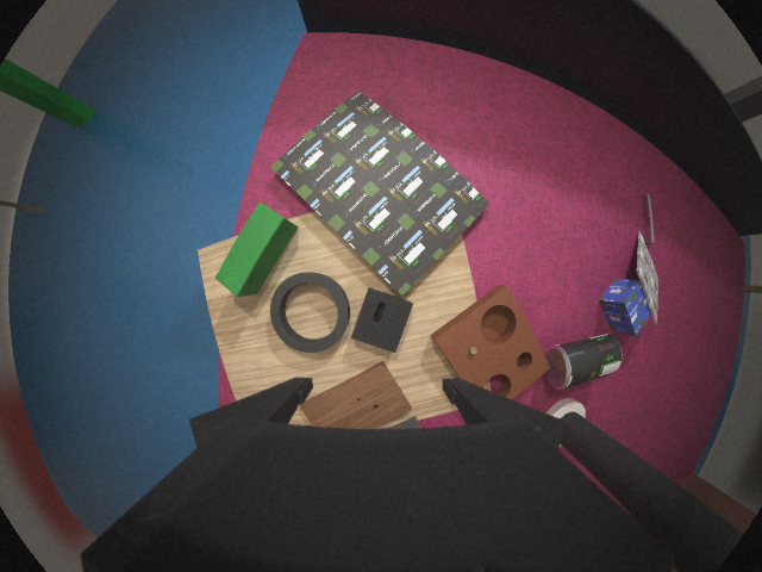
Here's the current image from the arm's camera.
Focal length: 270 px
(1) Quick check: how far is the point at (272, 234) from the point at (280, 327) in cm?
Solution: about 11.7 cm
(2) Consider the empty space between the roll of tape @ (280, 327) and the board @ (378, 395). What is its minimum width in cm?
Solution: about 5.4 cm
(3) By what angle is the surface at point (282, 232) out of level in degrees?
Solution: about 89°
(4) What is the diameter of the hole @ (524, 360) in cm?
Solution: about 2.5 cm
